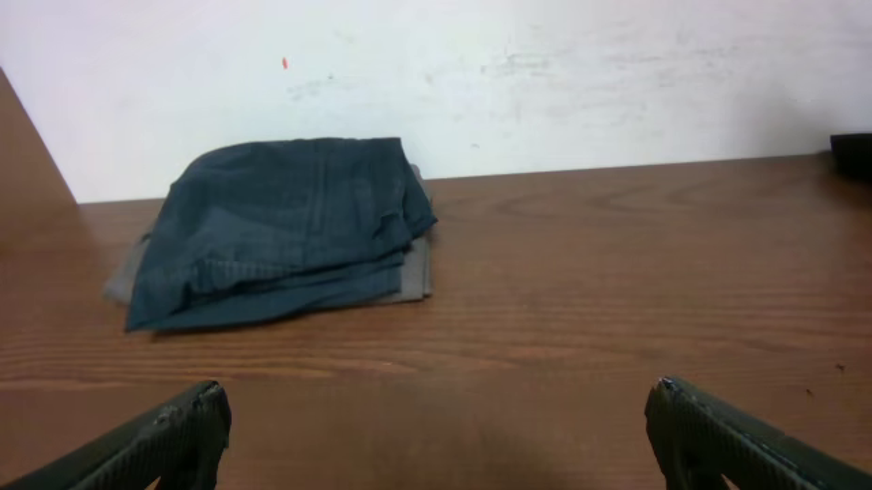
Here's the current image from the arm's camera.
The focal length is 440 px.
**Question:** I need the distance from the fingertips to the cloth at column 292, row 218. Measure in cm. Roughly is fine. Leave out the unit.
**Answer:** 36

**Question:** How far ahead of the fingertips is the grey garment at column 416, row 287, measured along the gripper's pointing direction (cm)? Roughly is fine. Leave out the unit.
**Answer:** 26

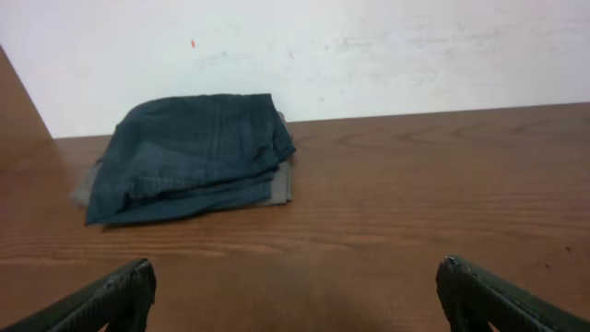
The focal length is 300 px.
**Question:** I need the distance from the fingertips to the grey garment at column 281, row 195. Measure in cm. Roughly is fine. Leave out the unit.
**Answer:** 29

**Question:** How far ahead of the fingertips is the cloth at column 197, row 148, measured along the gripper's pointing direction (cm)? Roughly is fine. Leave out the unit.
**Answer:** 32

